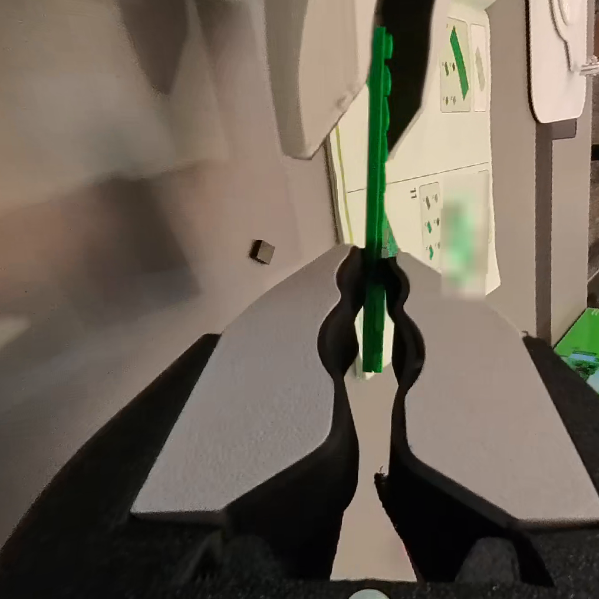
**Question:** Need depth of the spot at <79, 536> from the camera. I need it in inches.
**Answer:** About 2.6 in.

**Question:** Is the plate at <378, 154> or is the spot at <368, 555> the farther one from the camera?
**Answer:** The spot at <368, 555>.

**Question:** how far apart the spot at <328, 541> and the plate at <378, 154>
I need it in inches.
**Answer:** About 8.0 in.

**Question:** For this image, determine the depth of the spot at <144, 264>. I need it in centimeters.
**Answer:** About 16.8 cm.

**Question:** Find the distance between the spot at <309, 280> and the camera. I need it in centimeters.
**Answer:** About 11.2 cm.

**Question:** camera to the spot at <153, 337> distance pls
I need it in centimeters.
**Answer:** About 17.3 cm.

